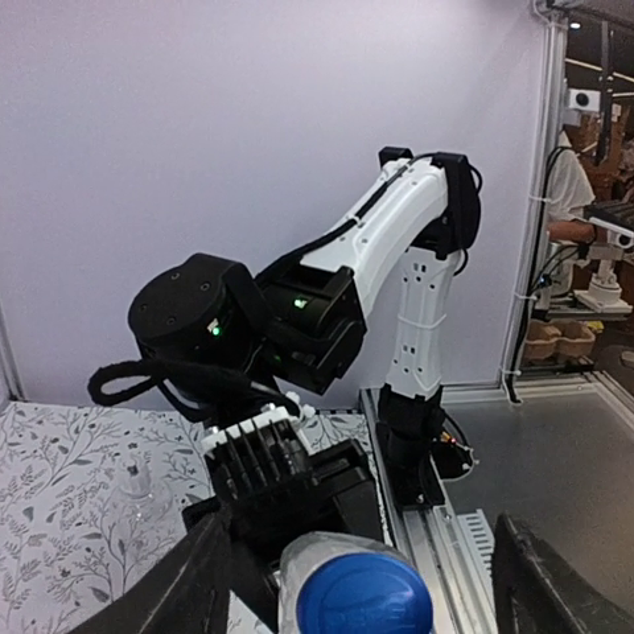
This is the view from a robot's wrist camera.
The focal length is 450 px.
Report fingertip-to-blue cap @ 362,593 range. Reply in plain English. The gap is 1.3 cm.
